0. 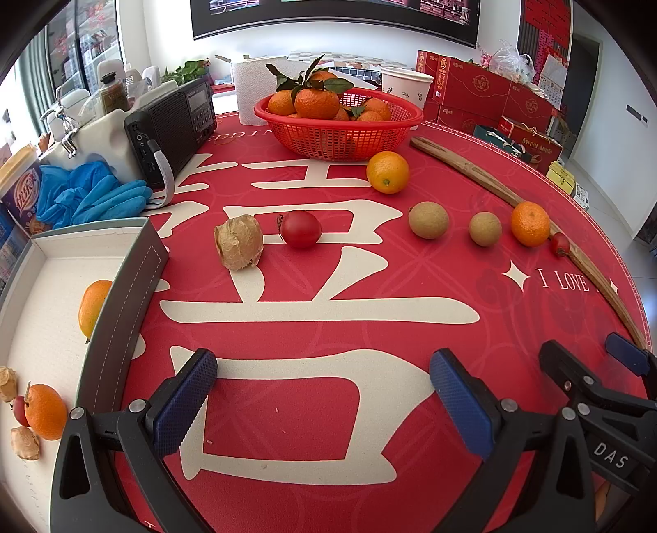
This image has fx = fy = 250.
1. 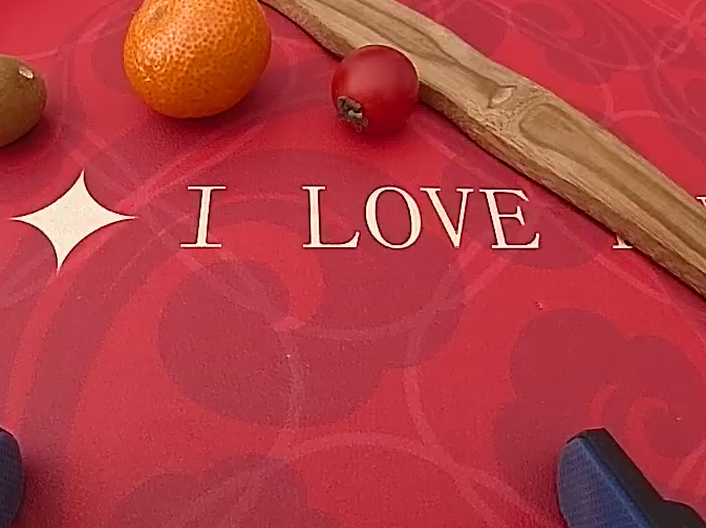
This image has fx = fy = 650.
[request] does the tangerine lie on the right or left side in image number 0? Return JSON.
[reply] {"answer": "right"}
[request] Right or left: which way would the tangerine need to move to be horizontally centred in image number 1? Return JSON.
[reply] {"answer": "right"}
